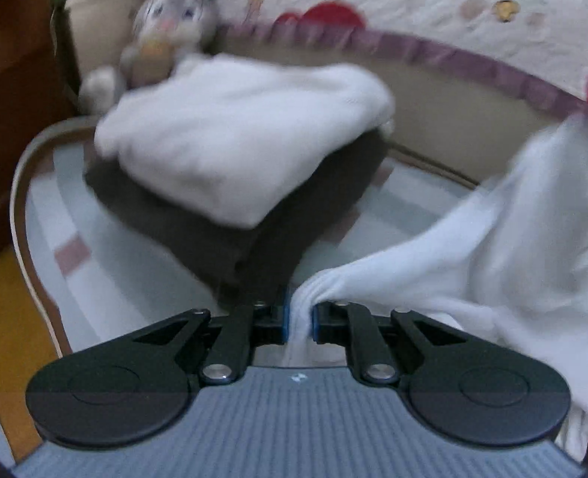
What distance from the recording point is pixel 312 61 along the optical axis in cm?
46.8

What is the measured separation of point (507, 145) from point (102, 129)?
0.55 m

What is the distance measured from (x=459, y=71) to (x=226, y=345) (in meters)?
0.47

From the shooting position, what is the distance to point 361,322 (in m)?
0.09

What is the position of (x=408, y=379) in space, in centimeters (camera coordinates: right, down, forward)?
(2.9, 3.5, 5.9)

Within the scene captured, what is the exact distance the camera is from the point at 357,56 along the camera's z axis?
1.353 ft

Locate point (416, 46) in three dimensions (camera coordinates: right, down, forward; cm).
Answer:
(19.7, -31.1, 33.8)

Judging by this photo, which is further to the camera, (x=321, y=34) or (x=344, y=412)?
(x=321, y=34)

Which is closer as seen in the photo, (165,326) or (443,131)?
(165,326)

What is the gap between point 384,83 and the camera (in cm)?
41.3

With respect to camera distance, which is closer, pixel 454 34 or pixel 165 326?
pixel 165 326

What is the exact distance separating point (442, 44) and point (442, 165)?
0.708ft

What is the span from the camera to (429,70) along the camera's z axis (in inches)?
13.80

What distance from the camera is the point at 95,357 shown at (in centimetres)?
5.8

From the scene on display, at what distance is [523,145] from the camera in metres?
0.31

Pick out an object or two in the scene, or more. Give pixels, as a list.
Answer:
- glass-topped table (118,279)
- folded dark garment (234,234)
- folded white garment (234,137)

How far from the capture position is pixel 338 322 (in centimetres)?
10.4

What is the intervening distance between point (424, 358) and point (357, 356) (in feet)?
0.06
